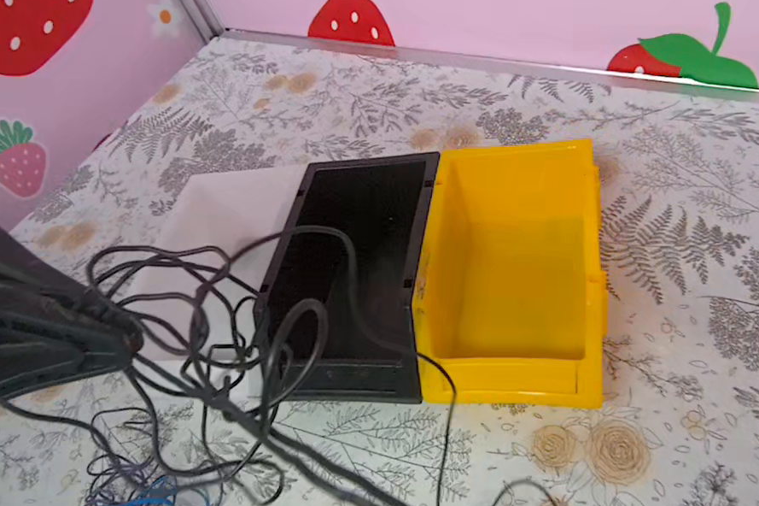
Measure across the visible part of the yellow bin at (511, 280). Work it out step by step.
Physical size ≈ 18.2 cm
Edges: (509, 147), (509, 402)
Size in the image = 402 − 147 = 255 px
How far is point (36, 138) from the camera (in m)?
0.75
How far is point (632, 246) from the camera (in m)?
0.46
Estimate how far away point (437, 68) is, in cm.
68.4
